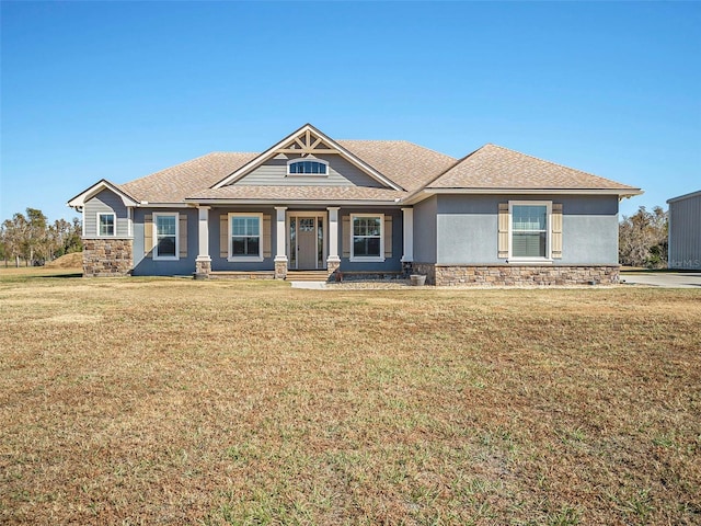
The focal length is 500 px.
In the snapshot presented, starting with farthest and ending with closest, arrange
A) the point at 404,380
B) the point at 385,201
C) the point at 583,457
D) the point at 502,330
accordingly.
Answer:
the point at 385,201 → the point at 502,330 → the point at 404,380 → the point at 583,457

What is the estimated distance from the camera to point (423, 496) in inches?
119

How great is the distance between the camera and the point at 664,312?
9.32m

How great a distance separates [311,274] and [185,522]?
17024 millimetres

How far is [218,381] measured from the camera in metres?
5.29

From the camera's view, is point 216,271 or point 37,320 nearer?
point 37,320

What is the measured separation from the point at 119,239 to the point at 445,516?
822 inches

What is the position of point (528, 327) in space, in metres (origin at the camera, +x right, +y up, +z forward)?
(2.88, -1.04, 8.12)

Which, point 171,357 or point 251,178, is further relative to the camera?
point 251,178

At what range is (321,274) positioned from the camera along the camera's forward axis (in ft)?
64.6

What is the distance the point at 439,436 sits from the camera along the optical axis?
3.91 meters

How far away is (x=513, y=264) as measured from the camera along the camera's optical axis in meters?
16.4

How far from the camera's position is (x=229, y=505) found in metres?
2.91

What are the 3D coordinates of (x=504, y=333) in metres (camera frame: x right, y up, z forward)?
(2.35, -1.08, 7.65)

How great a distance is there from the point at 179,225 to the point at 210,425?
18119 millimetres

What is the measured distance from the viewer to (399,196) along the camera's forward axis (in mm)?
20094

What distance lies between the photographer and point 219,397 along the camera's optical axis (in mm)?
4801

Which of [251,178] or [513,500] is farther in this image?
[251,178]

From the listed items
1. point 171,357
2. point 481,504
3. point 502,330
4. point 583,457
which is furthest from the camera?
point 502,330

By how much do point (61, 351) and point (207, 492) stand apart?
4.58 m

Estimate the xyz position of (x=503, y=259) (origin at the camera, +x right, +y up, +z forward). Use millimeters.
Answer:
(5012, 126, 16438)

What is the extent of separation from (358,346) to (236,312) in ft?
11.9

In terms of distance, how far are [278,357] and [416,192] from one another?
11.9 metres
